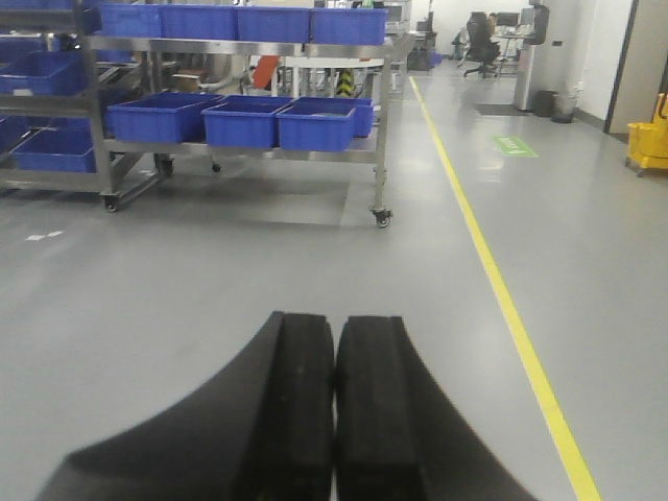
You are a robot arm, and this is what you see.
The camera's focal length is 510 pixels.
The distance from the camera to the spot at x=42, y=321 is 1.80 m.
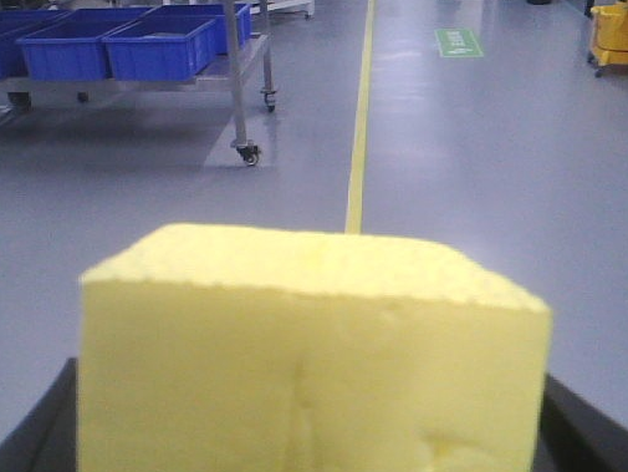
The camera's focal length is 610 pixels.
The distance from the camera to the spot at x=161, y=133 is 3.07 m.
